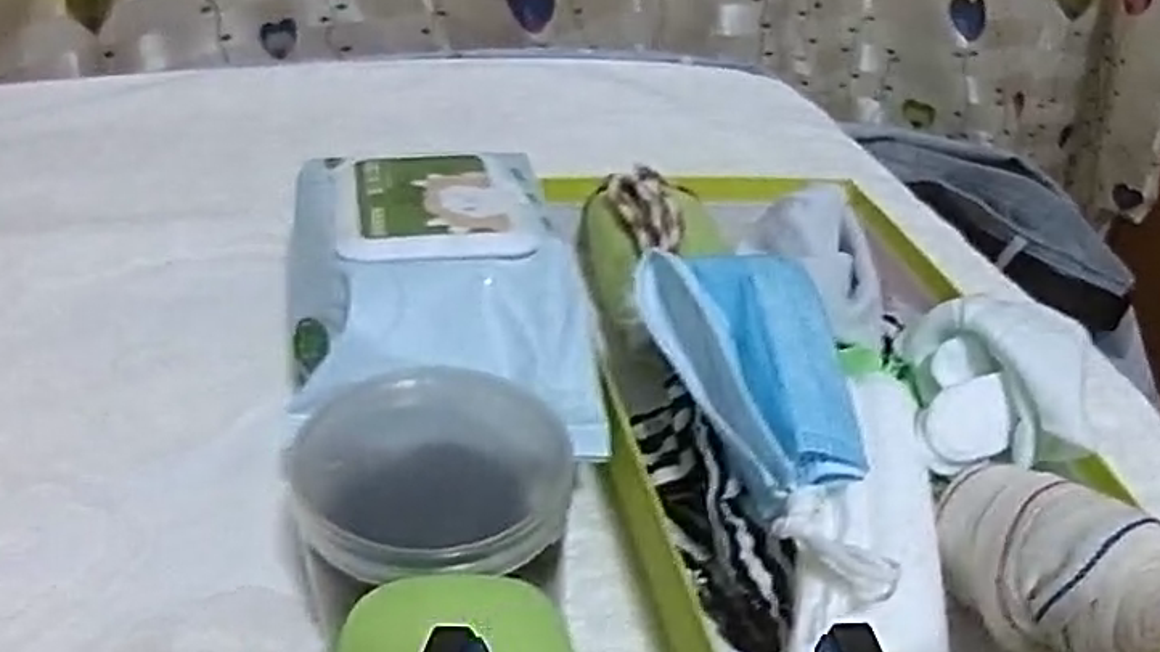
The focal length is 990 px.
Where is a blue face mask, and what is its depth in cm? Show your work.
Pixel: (741, 330)
Endpoints: (692, 396), (829, 328)
Size in pixels = √((829 - 692)² + (396 - 328)²) = 153 px
Actual size ≈ 4.5 cm
Depth = focal length · actual size / size in pixels = 990 · 4.5 / 153 = 29.1 cm
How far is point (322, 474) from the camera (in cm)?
22.5
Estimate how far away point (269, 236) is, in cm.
41.6
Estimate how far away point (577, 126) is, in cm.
54.4
